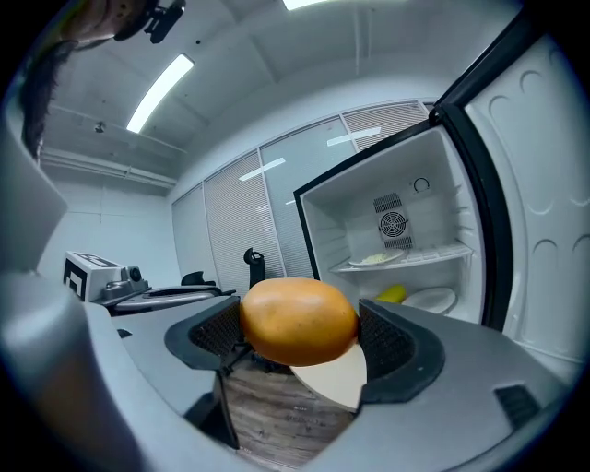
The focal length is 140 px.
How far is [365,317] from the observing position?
73 millimetres

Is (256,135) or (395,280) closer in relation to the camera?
(395,280)

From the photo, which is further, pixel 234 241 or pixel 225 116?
pixel 225 116

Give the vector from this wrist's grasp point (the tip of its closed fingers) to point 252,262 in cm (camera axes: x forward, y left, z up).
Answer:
(122.6, 43.0, -23.9)

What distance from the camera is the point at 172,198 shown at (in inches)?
90.09

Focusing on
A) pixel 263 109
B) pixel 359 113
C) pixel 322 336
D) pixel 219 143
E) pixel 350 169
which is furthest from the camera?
pixel 219 143

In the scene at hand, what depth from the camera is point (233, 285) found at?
1732 millimetres

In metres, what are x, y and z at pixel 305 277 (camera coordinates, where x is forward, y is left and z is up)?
(1.441, -0.100, -0.470)

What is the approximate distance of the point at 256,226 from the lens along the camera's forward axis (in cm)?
162.8

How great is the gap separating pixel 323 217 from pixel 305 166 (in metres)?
1.228

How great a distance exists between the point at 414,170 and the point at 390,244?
0.243 m

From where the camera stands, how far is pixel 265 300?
0.077 m

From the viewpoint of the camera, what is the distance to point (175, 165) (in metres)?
2.334

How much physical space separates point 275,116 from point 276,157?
26.98 inches

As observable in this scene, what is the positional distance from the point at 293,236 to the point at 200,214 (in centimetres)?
160.8

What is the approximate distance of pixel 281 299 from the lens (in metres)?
0.076

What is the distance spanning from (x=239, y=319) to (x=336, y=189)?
386mm

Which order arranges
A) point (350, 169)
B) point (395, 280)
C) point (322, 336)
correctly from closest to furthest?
point (322, 336), point (350, 169), point (395, 280)

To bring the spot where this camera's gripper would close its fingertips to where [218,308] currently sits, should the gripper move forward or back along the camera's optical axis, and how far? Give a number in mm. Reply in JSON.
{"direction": "back", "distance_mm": 45}

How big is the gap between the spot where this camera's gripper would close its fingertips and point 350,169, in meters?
0.294

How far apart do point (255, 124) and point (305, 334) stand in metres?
2.366

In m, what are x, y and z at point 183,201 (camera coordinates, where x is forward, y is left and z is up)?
(2.145, 2.081, 0.584)

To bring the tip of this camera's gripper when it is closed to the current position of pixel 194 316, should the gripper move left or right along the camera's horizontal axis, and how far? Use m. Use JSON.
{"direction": "left", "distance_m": 0.039}

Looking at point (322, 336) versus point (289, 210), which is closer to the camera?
point (322, 336)

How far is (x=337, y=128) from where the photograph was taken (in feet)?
4.423

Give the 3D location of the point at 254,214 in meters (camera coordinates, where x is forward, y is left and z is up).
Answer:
(1.638, 0.499, 0.225)

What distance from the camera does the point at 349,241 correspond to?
0.511 meters
